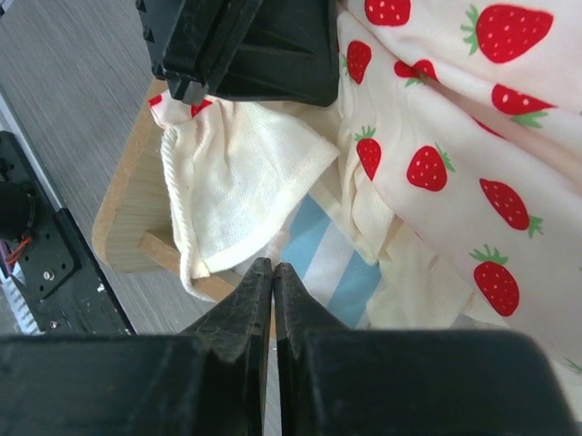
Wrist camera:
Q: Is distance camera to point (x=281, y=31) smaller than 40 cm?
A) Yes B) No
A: A) Yes
